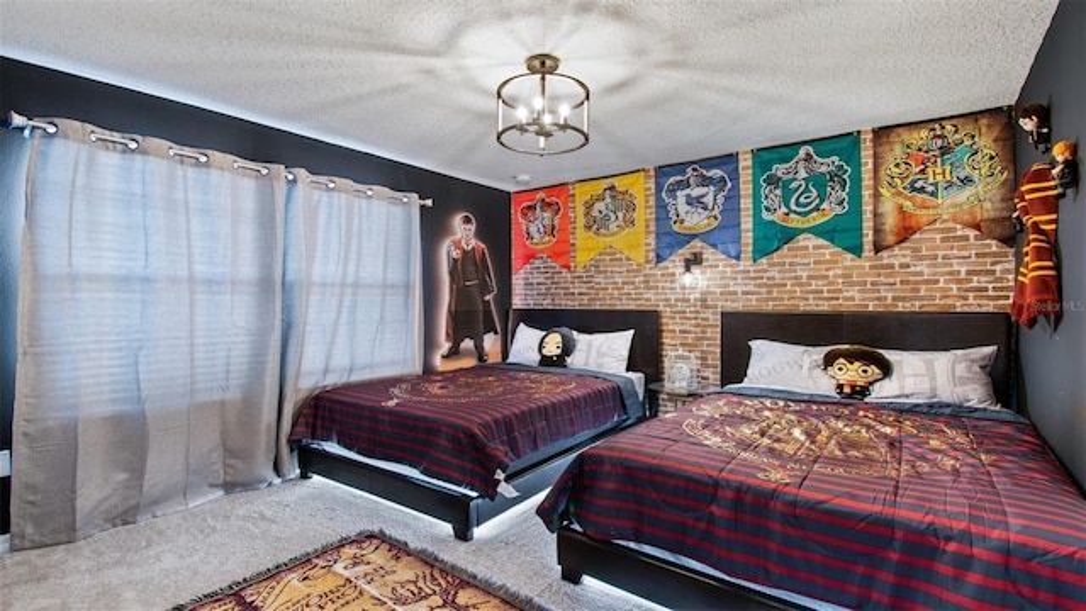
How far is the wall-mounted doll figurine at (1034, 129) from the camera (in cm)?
216.4
